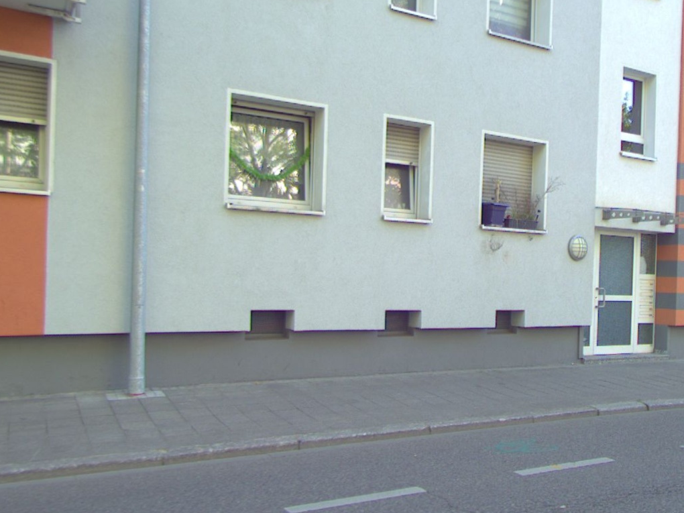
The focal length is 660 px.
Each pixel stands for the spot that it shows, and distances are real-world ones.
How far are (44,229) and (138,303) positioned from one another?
119 centimetres

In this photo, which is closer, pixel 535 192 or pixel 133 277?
pixel 133 277

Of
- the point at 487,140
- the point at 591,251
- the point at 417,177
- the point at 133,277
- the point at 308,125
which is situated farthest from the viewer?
the point at 591,251

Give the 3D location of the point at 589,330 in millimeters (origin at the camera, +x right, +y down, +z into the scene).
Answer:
(4311, 1236, 11202)

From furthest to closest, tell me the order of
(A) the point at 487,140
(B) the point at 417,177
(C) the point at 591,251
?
1. (C) the point at 591,251
2. (A) the point at 487,140
3. (B) the point at 417,177

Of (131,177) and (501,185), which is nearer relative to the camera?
(131,177)

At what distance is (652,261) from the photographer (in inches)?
467

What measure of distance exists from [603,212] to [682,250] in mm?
2130

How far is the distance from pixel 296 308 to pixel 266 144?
2.10 meters

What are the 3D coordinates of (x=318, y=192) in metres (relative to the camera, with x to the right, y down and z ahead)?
(-0.28, -0.79, 8.52)

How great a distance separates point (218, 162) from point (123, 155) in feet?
3.46

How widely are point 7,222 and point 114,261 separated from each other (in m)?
1.08

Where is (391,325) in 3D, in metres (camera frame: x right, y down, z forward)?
(0.72, 0.95, 9.34)

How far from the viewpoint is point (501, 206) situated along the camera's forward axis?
1010 cm

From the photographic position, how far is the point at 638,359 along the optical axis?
422 inches

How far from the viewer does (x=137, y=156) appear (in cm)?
737

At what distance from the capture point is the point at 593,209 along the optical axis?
1069 centimetres

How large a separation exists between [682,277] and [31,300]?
1041 centimetres

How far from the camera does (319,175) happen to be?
851cm

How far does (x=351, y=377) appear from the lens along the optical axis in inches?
334

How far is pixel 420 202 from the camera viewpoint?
9.27 m

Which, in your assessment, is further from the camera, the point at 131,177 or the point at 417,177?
the point at 417,177

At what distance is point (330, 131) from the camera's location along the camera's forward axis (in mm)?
8509
